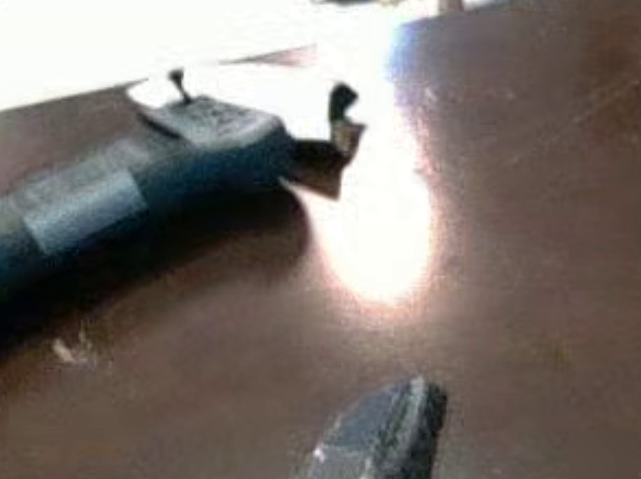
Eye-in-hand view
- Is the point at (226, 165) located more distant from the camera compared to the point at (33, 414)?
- Yes
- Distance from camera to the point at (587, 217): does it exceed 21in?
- No
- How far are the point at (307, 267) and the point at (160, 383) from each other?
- About 3.1in
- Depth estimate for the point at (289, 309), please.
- About 14.5in
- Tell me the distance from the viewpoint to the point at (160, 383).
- About 13.8in
